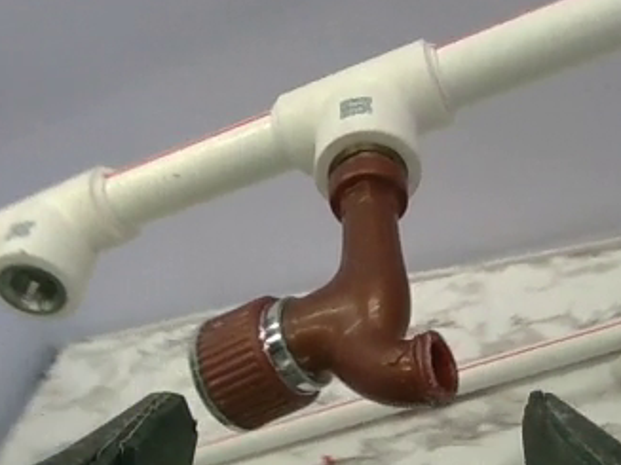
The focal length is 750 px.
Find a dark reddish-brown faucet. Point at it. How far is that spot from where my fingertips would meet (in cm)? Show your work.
Where the fingertips would meet: pixel (354, 412), depth ~ 14.9 cm
Dark reddish-brown faucet: pixel (266, 357), depth ~ 21.0 cm
Forward = object depth - fingertip depth = 21.0 - 14.9 = 6.1 cm
Right of the fingertips ~ -2.7 cm
Down from the fingertips ~ -0.7 cm
Distance = sqrt(forward**2 + right**2 + down**2) = sqrt(6.1**2 + (-2.7)**2 + (-0.7)**2) = 6.7 cm
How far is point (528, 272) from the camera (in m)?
0.761
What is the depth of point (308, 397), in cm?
22.0
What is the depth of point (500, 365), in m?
0.657
